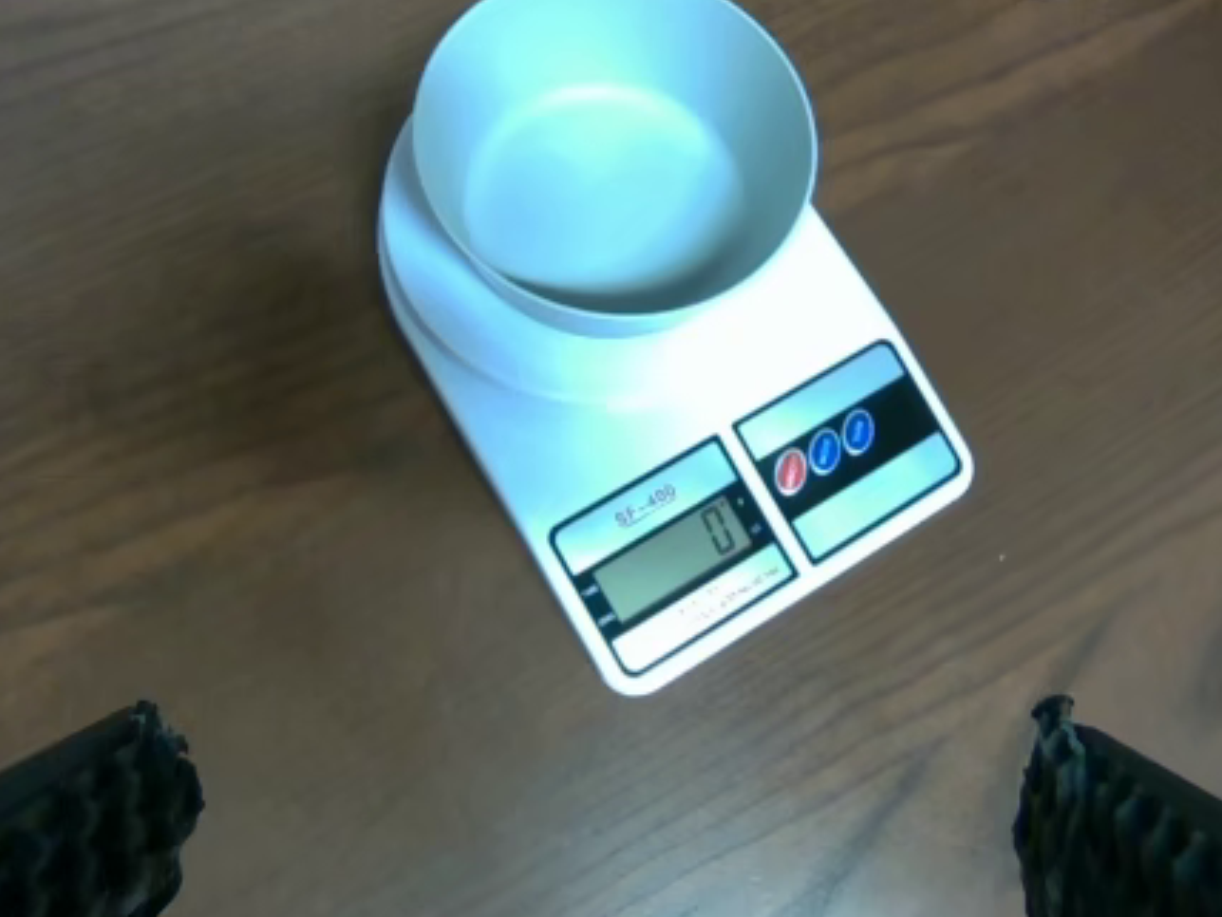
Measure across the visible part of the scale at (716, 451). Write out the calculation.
Actual size ≈ 15.1 cm
Opposite edges: (469, 444), (829, 232)
Size in the image = √((829 − 469)² + (444 − 232)²) = 418 px
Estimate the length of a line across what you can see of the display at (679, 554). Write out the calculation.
Actual size ≈ 5.1 cm
Opposite edges: (608, 597), (738, 520)
Size in the image = √((738 − 608)² + (597 − 520)²) = 151 px
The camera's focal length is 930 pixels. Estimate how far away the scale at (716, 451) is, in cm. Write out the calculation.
Distance = focal length × actual size / size in the image = 930 × 15.1 / 418 = 33.6 cm
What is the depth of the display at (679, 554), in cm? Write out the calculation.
Distance = focal length × actual size / size in the image = 930 × 5.1 / 151 = 31.4 cm
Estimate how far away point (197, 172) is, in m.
0.346
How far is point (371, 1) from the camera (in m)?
0.373
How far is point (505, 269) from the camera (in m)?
0.302
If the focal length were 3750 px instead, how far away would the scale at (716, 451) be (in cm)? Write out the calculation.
Distance = focal length × actual size / size in the image = 3750 × 15.1 / 418 = 135.5 cm
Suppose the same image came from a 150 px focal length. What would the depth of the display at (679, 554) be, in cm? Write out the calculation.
Distance = focal length × actual size / size in the image = 150 × 5.1 / 151 = 5.1 cm
